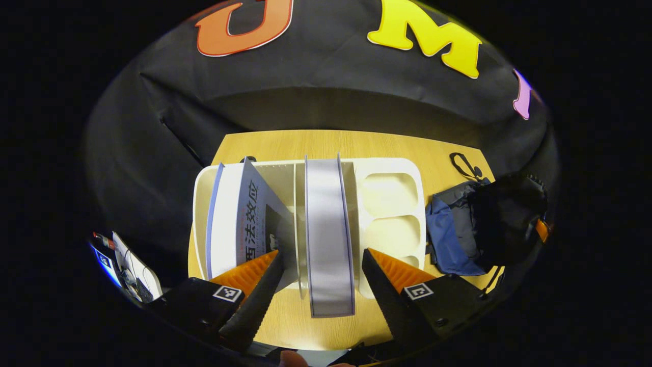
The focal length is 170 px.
(1) What's the distance to the wooden table seen at (331,142) from the camera position (inches)?
Solution: about 18.5 inches
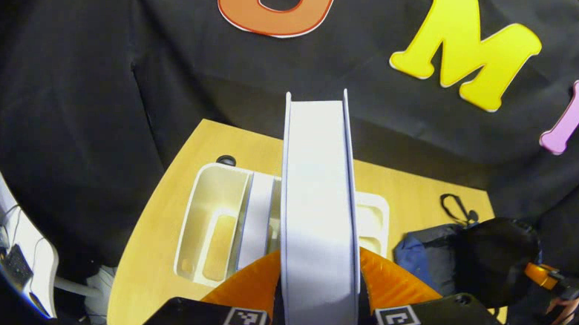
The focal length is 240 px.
(2) What's the distance to the spot at pixel (319,141) from the camera position (inches)?
Solution: about 4.7 inches
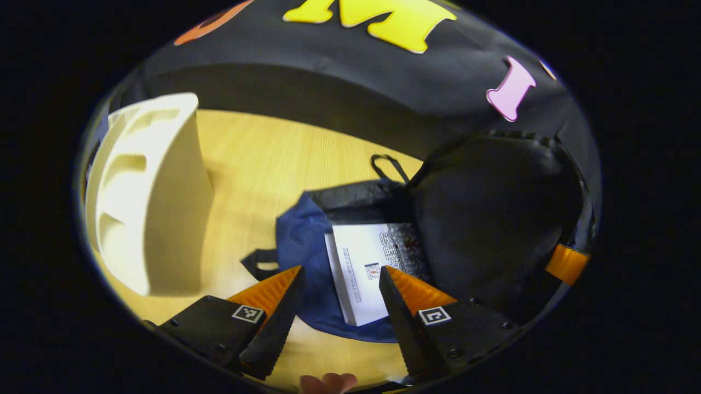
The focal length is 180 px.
(3) What's the distance to the white book seen at (361,262) from the camera position (inches)?
Solution: about 8.9 inches
